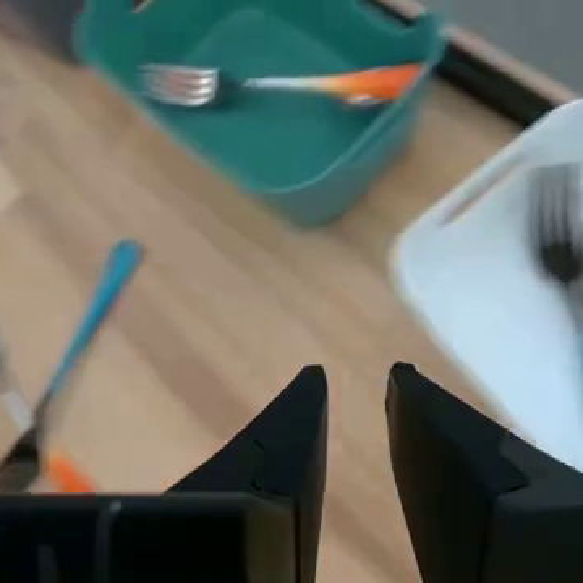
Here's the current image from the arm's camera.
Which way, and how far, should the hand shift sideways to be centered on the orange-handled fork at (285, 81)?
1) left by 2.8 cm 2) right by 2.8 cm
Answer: 1)
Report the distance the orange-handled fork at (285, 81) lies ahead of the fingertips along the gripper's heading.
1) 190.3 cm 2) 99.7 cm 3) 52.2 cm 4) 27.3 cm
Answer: 4)
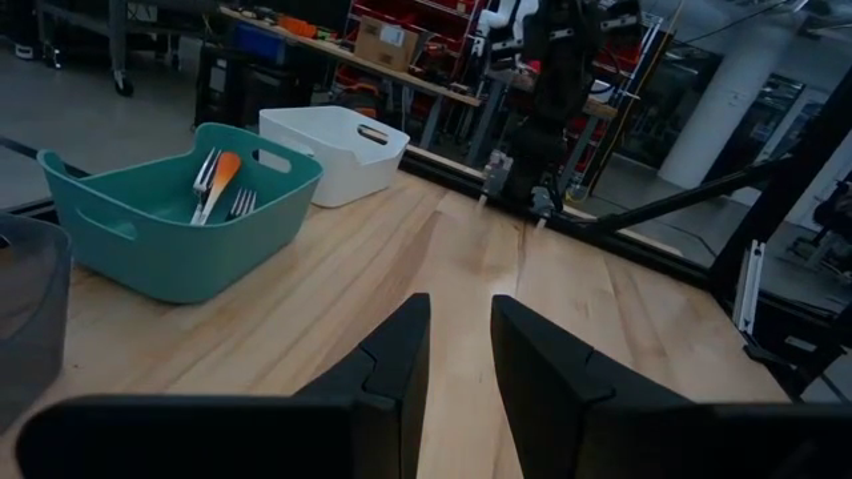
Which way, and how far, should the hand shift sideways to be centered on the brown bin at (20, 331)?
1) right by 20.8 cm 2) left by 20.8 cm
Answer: 2)
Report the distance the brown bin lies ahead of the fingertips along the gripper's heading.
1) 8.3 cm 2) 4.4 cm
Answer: 1)
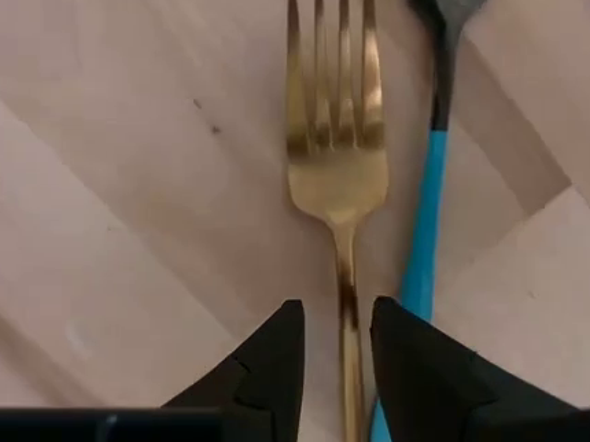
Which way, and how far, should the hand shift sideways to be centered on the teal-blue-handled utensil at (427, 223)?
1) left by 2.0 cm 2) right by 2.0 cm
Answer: 2)
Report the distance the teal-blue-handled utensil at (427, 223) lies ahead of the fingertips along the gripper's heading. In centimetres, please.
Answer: 0.6 cm
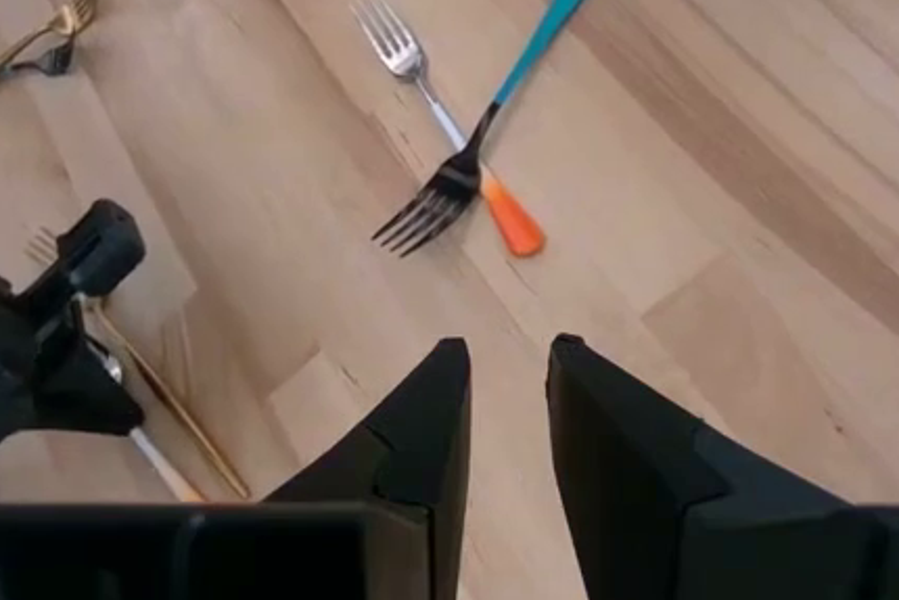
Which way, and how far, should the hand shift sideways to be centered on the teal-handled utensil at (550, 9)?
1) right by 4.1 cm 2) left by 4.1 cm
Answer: 1)
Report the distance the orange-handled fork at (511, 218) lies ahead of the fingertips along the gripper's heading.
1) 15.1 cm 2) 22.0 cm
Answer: 2)
